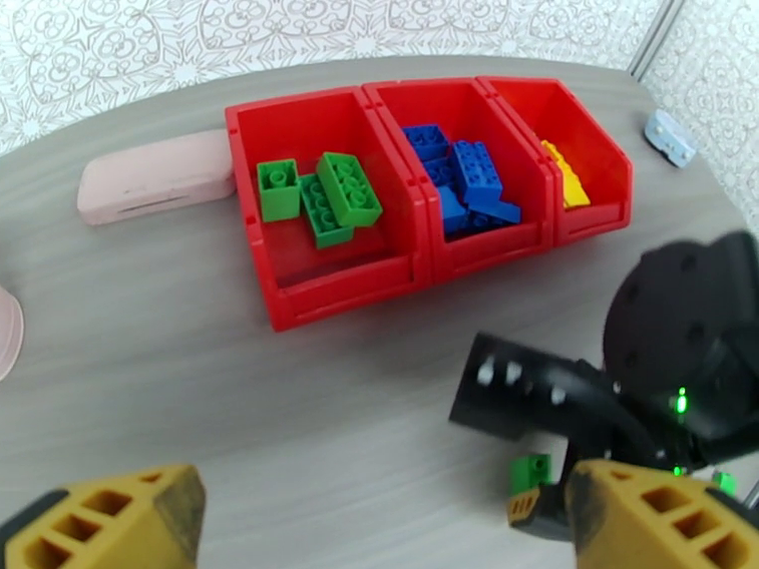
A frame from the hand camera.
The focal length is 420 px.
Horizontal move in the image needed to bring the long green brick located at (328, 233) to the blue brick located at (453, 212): right.
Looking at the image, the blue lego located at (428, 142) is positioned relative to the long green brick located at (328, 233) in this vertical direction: up.
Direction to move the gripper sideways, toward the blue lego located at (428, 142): right.
